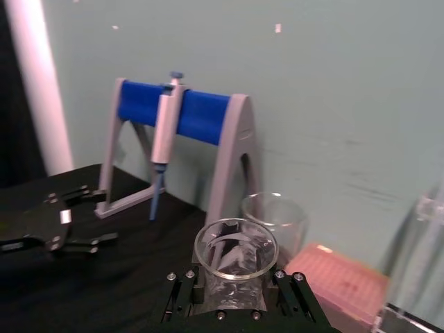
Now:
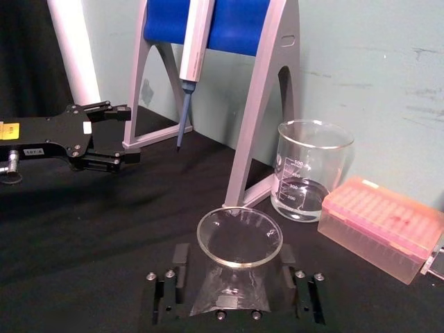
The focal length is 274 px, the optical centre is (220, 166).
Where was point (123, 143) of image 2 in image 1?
[97, 211]
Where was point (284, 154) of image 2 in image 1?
hidden
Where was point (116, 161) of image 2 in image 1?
[94, 250]
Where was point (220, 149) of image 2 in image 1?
[191, 212]
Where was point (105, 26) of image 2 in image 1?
[78, 91]
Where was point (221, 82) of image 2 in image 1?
[190, 151]
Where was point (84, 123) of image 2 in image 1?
[63, 212]
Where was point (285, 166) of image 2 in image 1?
hidden
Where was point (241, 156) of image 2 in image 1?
hidden
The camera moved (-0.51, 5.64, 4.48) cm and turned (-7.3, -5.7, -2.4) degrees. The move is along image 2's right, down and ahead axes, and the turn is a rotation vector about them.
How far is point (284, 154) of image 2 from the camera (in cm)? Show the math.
Match in image 1: hidden, so can't triangulate
Depth ≈ 34.5 cm
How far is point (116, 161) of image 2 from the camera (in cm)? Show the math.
Match in image 1: (94, 250)
Lens distortion: small
Without the rotation = (94, 250) rotated by (7.3, 5.7, 2.4) degrees = (126, 206)
Disparity in y = 206 - 161 = 45 px
Pixels from centre = 206 - 166 = 40 px
Depth = (focal length · move down - pixels from centre · move ahead) / disparity = (274 · 5.64 - 40 · 4.48) / 45 = (1545.36 - 179.2) / 45 = 1366.16 / 45 = 30.4 cm
